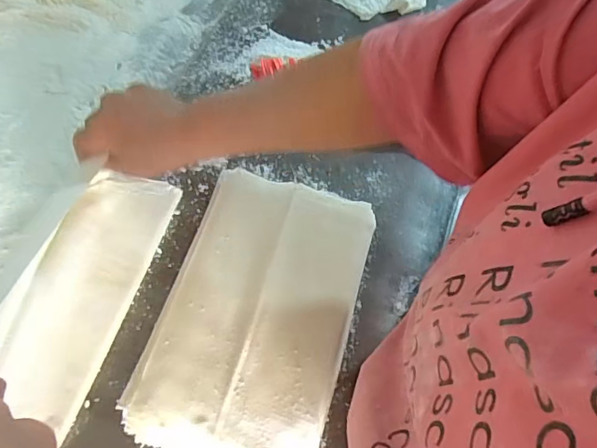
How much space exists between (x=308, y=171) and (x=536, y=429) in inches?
14.93

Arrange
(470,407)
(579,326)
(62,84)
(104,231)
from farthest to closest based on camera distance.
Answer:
(62,84)
(104,231)
(470,407)
(579,326)

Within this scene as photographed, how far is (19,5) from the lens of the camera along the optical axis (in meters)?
0.625

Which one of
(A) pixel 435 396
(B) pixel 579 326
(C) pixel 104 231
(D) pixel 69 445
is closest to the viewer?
(B) pixel 579 326

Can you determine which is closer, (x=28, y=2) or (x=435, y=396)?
(x=435, y=396)

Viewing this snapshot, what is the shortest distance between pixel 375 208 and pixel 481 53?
0.263m

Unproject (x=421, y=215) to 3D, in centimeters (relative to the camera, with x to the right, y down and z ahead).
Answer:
(13.4, -1.1, 52.8)

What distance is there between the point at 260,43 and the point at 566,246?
1.652 ft

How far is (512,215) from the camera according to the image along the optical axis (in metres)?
0.244

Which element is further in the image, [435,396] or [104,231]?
[104,231]

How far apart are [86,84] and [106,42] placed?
7.4 centimetres

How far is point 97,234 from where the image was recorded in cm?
47.6

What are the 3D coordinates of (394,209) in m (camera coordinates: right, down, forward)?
(0.105, -0.018, 0.527)

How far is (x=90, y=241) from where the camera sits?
0.469m

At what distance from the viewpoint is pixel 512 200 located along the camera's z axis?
251mm

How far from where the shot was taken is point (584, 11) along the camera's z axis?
0.232m

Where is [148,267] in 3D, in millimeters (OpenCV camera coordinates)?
(-145, 41, 487)

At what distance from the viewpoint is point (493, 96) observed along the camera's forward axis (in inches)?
11.20

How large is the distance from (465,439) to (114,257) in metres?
0.356

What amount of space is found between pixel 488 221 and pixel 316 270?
0.232 meters

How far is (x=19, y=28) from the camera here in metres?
0.621

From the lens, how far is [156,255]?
493mm

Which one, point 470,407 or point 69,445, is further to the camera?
point 69,445
